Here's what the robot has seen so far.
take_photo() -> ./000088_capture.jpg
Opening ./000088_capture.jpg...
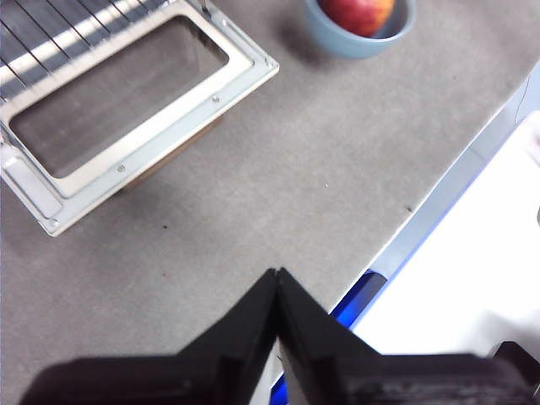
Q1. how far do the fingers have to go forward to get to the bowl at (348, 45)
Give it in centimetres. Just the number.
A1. 35.2

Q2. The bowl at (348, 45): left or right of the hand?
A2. right

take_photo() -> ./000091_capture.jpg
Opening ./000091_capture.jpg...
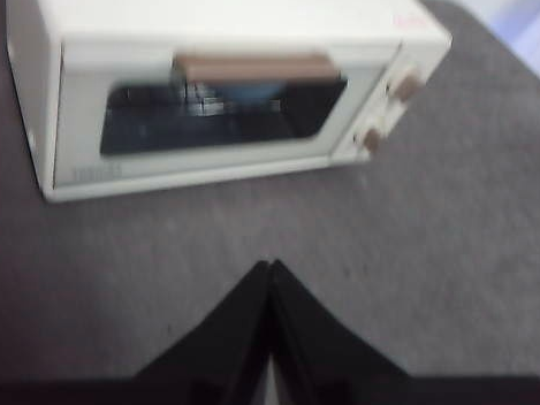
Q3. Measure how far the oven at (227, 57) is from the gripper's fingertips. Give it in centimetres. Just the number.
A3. 29.1

